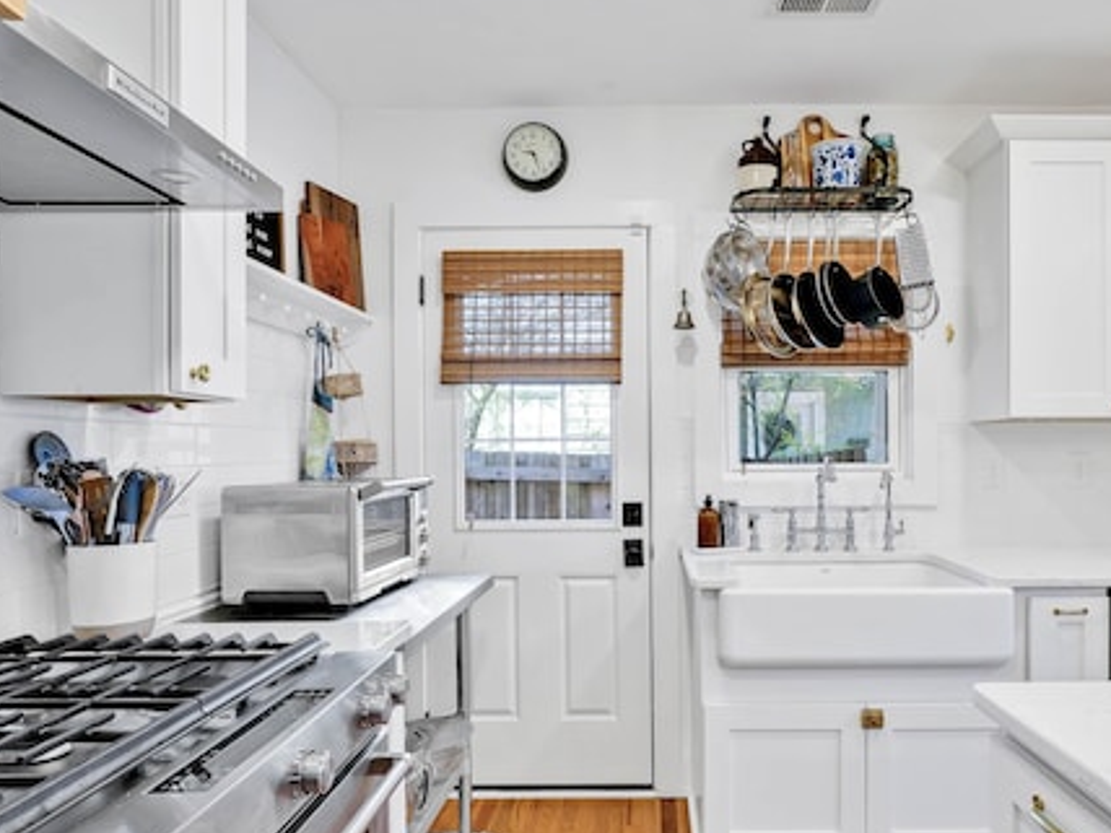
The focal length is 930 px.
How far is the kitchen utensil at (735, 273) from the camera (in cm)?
305.5
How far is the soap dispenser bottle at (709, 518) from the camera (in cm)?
316.4
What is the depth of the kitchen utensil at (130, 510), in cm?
172.0
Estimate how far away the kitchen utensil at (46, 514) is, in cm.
163.0
